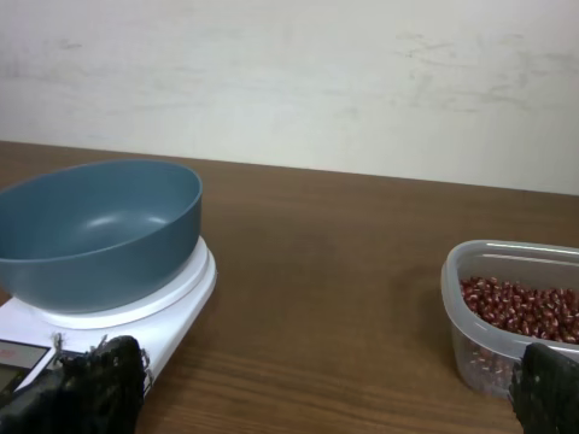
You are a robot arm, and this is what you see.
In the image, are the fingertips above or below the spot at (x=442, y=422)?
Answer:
Above.
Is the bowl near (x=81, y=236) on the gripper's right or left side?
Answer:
Left.
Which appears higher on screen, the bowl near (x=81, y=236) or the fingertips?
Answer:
The bowl near (x=81, y=236).
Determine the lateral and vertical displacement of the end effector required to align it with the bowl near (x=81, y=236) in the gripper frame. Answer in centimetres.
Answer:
Left by 24.0 centimetres, down by 9.8 centimetres.
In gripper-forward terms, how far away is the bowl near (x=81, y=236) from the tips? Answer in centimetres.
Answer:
25.1 centimetres.
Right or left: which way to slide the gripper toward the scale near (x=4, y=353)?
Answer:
Left.
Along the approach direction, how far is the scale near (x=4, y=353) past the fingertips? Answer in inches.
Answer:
5.4 inches.
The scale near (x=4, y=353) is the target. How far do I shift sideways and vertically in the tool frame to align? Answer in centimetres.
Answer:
Left by 23.6 centimetres, down by 13.3 centimetres.
